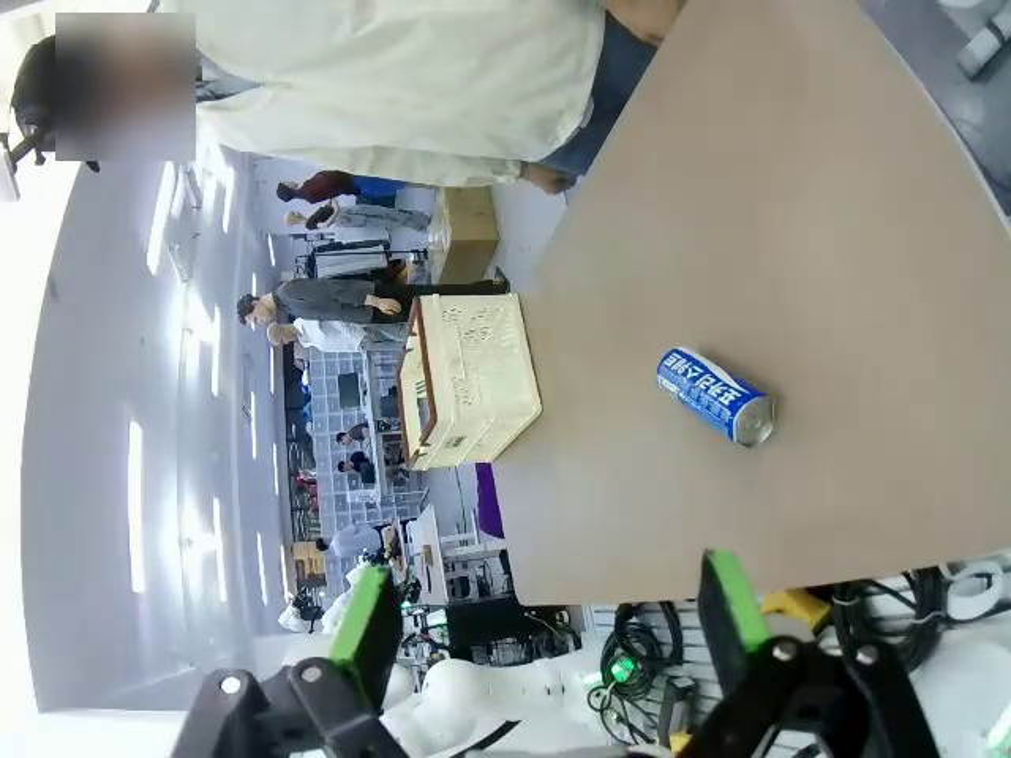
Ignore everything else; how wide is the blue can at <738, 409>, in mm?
39 mm.

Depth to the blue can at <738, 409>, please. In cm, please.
40.1 cm.

